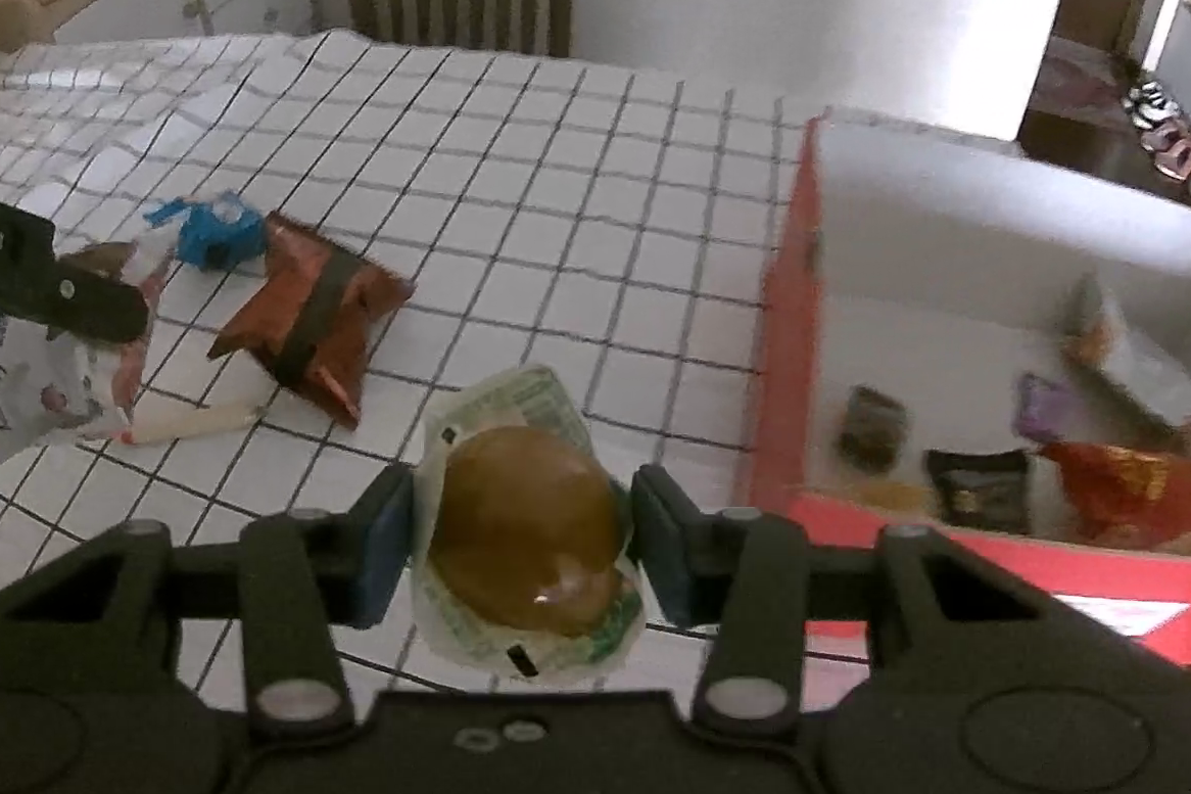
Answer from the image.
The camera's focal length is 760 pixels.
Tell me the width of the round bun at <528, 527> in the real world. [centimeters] 3.0 cm.
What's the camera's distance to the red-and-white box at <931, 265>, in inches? 14.4 in.
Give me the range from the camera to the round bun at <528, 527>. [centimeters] 11.6 cm.
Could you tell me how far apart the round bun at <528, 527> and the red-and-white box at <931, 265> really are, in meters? 0.336 m.
